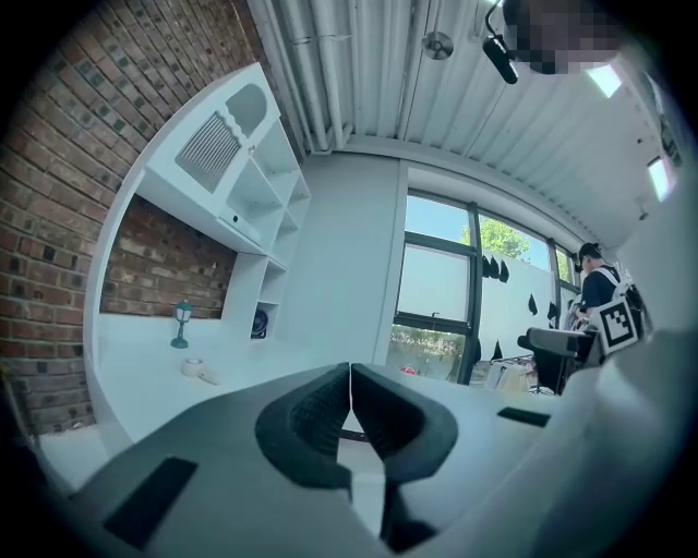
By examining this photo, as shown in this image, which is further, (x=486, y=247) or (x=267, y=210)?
(x=486, y=247)

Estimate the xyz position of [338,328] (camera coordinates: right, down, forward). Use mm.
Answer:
(-69, 373, 1226)

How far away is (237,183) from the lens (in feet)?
2.390

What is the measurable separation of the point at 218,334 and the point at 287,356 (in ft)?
1.458

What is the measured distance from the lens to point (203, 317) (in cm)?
79.7

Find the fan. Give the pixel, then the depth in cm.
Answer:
(259,324), 94.4 cm

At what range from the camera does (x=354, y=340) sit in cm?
121.0

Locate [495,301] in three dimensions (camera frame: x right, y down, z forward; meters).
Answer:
(1.787, 0.261, 1.596)

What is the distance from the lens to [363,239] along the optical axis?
1377 millimetres

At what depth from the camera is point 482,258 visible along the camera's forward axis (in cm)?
162.1

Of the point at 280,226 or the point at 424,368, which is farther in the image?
the point at 424,368

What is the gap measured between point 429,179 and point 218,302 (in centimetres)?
235.7

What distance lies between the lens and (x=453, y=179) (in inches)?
60.59

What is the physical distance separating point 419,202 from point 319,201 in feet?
4.019

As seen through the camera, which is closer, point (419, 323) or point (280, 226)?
point (280, 226)

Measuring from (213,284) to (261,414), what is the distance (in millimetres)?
1130

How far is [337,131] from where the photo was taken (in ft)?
3.904

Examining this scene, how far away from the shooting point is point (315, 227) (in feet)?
4.604
